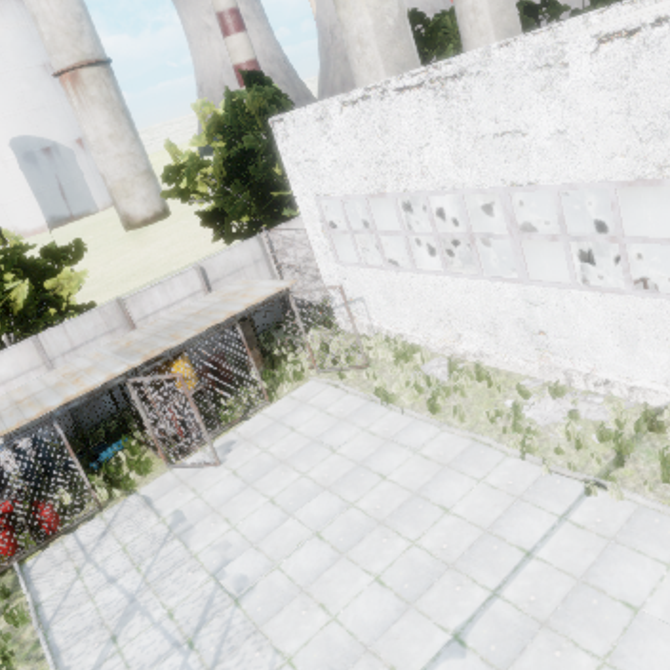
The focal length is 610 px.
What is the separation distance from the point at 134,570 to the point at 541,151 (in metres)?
12.7

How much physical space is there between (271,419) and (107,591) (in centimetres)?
610

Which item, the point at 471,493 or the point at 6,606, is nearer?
the point at 471,493

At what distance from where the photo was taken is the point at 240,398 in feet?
65.8

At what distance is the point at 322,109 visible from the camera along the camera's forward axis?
17367 mm

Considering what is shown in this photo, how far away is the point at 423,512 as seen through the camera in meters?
12.8

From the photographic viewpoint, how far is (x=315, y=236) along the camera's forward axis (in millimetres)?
21196

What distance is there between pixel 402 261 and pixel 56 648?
16372mm

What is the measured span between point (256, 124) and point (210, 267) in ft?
23.6

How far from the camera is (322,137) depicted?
18047 millimetres

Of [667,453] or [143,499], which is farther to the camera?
[143,499]

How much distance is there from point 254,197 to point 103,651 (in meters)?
17.1

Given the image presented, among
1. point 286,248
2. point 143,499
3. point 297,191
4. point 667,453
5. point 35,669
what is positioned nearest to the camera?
point 667,453

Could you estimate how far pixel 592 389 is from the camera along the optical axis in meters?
14.4

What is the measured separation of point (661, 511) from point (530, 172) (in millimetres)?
7067

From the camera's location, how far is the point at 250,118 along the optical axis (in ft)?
86.2

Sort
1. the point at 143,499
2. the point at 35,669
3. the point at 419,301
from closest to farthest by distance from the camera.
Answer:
the point at 35,669 → the point at 143,499 → the point at 419,301

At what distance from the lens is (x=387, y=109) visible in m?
15.2

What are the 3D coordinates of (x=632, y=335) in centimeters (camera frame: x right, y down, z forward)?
(640, -2, 1273)

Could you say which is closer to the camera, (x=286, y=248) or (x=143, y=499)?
(x=143, y=499)

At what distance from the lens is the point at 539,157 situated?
40.4 ft

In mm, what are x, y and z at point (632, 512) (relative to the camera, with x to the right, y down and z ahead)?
(5349, 3131, 10934)

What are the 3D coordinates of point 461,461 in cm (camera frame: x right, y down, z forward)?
(287, 276, 1379)
